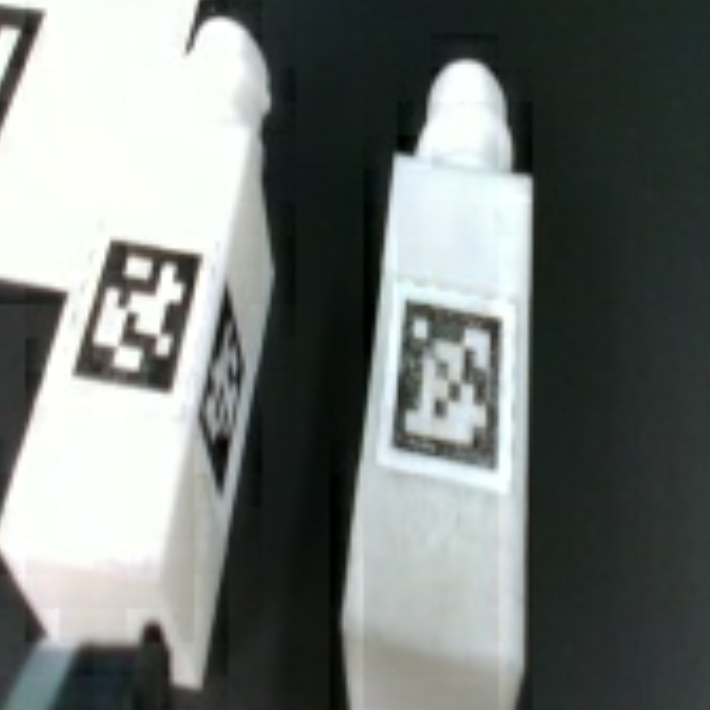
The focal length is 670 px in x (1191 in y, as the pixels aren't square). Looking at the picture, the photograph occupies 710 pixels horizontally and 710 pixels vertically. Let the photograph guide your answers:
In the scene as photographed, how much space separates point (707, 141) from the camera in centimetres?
18.1

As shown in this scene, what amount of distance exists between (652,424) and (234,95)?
0.355 ft

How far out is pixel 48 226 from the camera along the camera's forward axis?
0.18 meters

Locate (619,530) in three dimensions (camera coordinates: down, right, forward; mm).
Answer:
(22, 59, 145)

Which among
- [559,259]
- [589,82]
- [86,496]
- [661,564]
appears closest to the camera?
[86,496]

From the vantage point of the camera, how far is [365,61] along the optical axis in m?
0.20

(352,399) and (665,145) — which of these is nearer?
(352,399)

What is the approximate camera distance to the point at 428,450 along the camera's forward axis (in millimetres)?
119

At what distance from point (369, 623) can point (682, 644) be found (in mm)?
72

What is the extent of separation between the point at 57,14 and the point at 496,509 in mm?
167

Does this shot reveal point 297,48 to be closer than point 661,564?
No

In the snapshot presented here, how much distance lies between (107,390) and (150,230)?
0.074 feet

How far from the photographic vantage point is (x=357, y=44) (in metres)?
0.20

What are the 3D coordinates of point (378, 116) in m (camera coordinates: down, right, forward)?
(-0.038, 0.007, 0.190)

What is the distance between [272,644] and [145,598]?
0.03 meters

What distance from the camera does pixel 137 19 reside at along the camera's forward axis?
208mm

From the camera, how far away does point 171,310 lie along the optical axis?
0.437 ft

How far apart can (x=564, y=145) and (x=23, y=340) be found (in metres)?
0.14

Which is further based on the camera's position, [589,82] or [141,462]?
[589,82]

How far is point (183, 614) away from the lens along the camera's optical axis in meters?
0.13

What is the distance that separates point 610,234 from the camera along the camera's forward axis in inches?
6.77

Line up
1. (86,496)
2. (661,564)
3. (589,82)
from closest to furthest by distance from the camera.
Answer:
1. (86,496)
2. (661,564)
3. (589,82)

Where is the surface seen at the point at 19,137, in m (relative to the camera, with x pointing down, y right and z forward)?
(-0.034, -0.093, 0.194)
